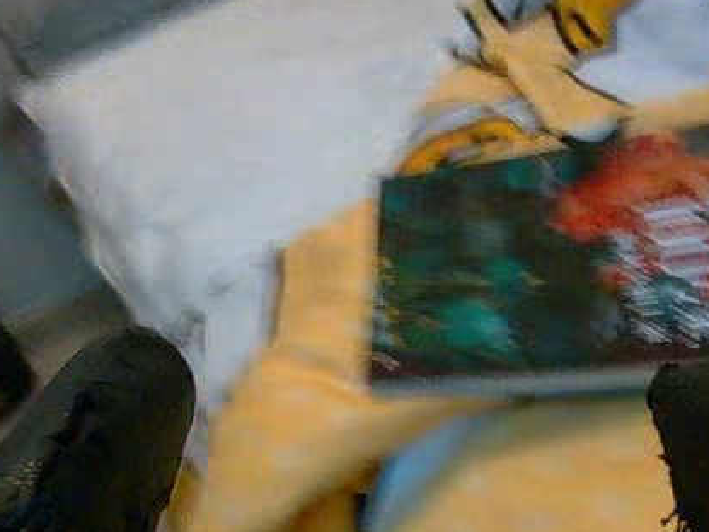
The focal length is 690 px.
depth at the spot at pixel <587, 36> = 0.444 m
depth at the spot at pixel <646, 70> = 0.402 m
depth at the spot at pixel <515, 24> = 0.481 m
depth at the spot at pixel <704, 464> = 0.086 m
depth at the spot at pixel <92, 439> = 0.070 m
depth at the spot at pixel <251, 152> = 0.619 m
